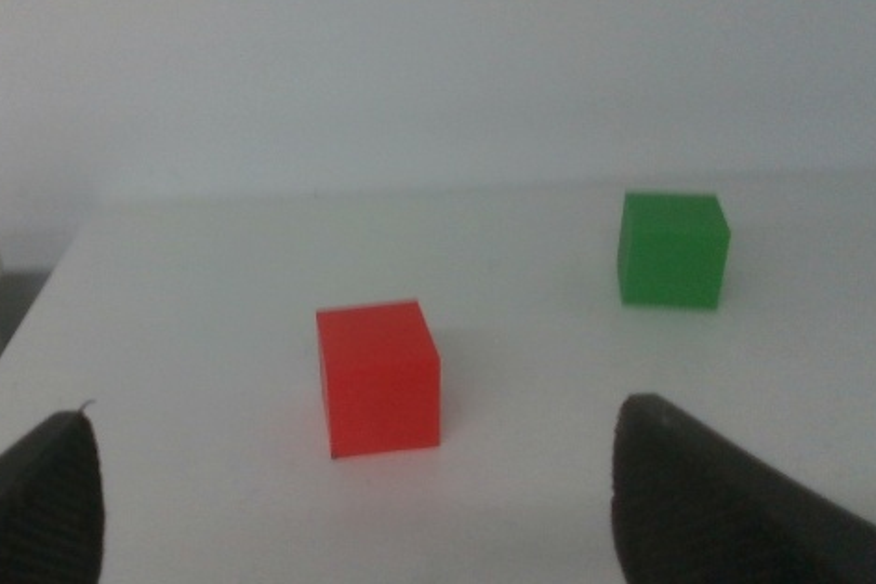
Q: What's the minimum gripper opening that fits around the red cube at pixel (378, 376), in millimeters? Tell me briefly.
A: Maybe 53 mm.
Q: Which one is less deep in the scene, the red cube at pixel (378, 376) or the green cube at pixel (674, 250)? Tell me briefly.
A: The red cube is the nearer one.
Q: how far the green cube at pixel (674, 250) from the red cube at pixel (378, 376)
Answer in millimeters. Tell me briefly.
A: Approximately 199 mm.
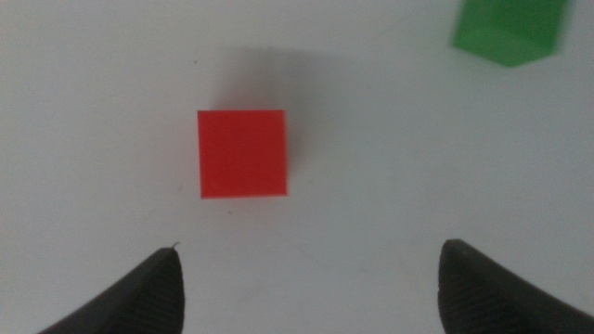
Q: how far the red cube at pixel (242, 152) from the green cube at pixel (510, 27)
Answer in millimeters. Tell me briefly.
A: Approximately 182 mm.
